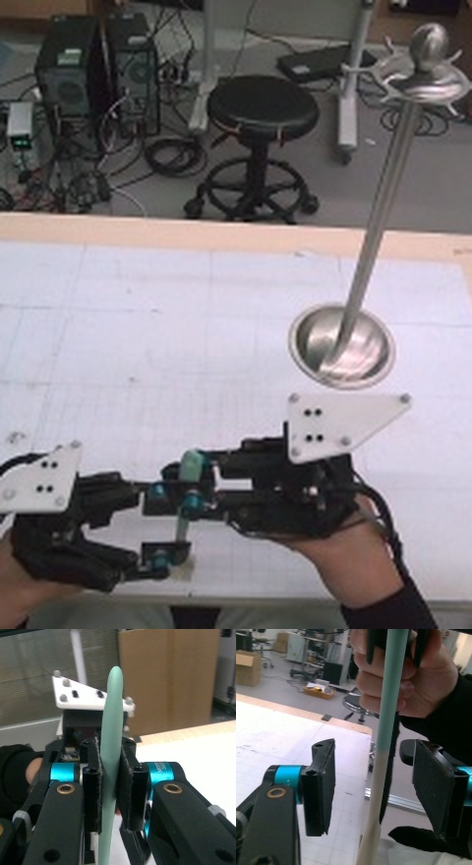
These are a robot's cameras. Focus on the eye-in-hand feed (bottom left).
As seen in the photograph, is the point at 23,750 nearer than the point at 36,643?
Yes

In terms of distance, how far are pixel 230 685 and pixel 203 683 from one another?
1.200 feet

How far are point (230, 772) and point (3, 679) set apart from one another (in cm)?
237.8

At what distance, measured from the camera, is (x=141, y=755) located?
0.53 m

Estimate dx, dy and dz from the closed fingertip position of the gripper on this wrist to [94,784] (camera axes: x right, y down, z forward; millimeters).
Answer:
(0, 6, -30)

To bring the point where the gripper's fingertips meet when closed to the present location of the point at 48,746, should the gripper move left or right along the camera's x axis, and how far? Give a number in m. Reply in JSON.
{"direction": "left", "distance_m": 0.063}

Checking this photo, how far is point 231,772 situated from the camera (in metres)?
0.45

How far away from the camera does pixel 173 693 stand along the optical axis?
1.83 meters

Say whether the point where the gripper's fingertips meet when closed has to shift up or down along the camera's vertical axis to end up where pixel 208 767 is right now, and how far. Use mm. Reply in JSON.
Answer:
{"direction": "down", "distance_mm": 32}

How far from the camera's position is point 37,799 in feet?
0.24

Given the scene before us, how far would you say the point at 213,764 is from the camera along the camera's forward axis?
47.2cm

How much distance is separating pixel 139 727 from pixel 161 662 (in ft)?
1.80

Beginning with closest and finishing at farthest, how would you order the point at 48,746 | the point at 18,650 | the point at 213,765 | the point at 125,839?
the point at 125,839 → the point at 48,746 → the point at 213,765 → the point at 18,650

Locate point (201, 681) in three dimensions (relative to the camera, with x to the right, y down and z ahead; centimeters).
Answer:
(65.1, -52.3, 182.9)

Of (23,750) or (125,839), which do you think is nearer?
(125,839)

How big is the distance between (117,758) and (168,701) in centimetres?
185.3

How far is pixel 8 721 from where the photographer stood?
2368 mm

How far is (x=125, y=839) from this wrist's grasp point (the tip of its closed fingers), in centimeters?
7.7

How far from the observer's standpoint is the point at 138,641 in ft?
5.34

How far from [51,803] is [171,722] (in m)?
1.97

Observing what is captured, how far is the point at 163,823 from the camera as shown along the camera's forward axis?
6.9cm

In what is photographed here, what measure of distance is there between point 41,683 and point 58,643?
0.45 metres

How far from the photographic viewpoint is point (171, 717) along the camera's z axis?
1.93 metres

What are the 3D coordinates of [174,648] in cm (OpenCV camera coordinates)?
(41.3, -74.0, 167.9)

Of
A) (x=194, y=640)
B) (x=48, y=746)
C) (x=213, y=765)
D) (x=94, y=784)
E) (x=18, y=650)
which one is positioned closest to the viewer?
(x=94, y=784)

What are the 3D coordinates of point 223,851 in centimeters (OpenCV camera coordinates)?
(2.4, 2.4, 5.3)

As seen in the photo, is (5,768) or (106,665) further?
(106,665)
